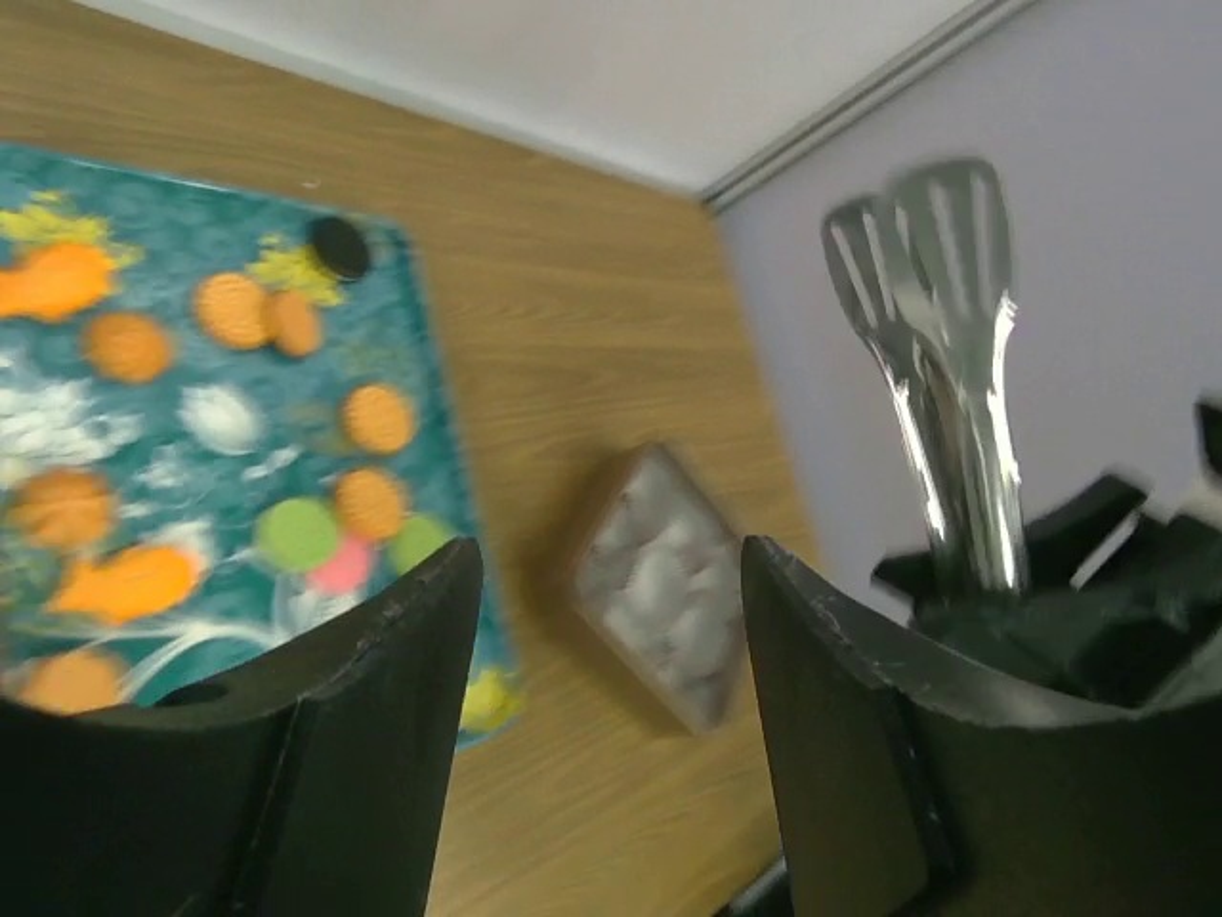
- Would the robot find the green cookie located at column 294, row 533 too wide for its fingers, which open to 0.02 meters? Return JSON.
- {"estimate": true}
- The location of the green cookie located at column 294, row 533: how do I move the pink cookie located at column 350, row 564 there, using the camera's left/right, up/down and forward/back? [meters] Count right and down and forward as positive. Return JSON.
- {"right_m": -0.023, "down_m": -0.021, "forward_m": -0.026}
